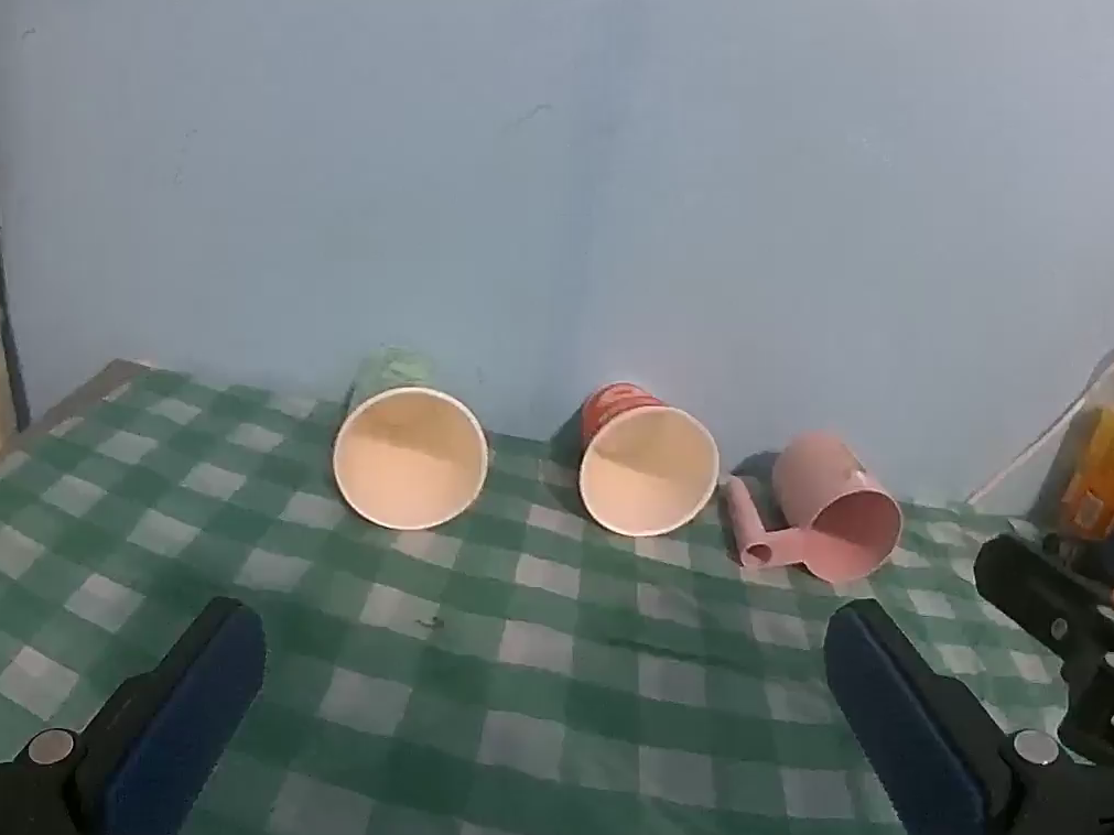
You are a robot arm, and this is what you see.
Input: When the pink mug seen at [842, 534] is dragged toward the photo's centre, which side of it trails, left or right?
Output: right
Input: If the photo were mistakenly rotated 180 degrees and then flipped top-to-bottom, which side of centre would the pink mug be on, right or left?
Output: left
